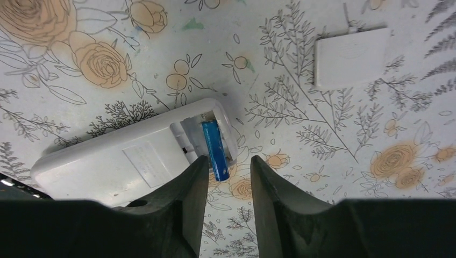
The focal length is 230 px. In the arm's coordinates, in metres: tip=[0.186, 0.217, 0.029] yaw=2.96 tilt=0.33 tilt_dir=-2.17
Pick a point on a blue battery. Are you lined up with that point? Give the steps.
Blue battery: at (211, 129)
Going straight down, the gripper lands at: (227, 151)
Offset right in the image ~ -0.010 m
Offset up in the image ~ 0.016 m
Image right, in the arm's axes = (cos(yaw), sin(yaw)) = (cos(2.96), sin(2.96)) = (-0.984, 0.181)
Image up, in the arm's axes = (-sin(yaw), cos(yaw)) = (-0.181, -0.984)
Move = offset right * image right + offset up * image up = -0.010 * (-0.984, 0.181) + 0.016 * (-0.181, -0.984) = (0.007, -0.018) m
Goal = tip + move = (0.186, 0.217) + (0.007, -0.018) = (0.193, 0.199) m
Length of the move = sqrt(0.007**2 + (-0.018)**2) = 0.019 m
Lined up (within 0.02 m)? 0.019 < 0.02, so yes
